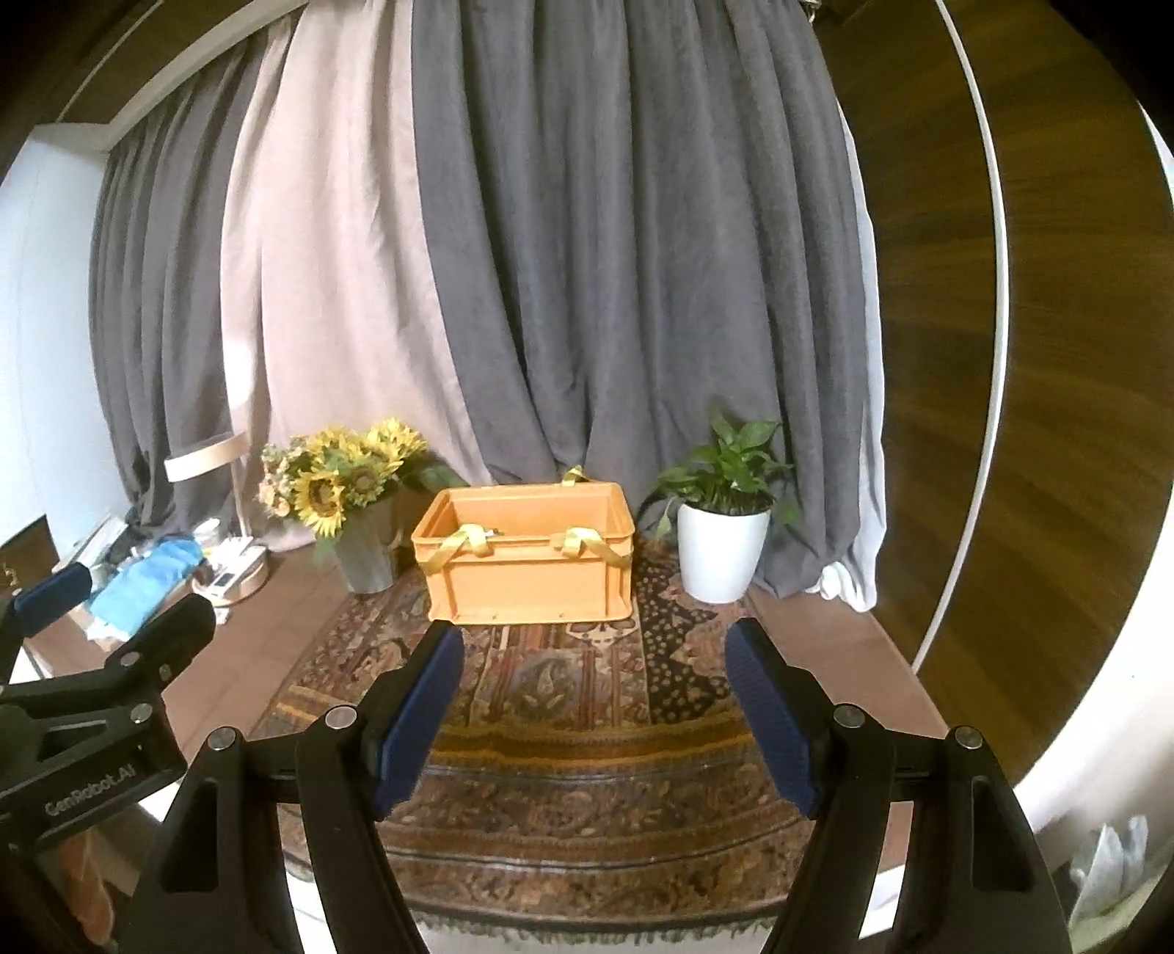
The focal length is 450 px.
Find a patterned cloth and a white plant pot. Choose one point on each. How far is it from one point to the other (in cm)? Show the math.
Patterned cloth: pixel (596, 789), depth ≈ 37.7 cm
White plant pot: pixel (719, 548), depth ≈ 61.9 cm
Difference across the image ≈ 27.6 cm
Depth difference = 61.9 − 37.7 = 24.2 cm
Straight-line distance = √(difference across the image² + depth difference²) = √(27.6² + 24.2²) = 36.7 cm
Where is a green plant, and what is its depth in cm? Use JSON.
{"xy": [727, 475], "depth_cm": 58.1}
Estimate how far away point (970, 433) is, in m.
0.386
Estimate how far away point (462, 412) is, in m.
0.802
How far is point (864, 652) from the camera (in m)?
0.533
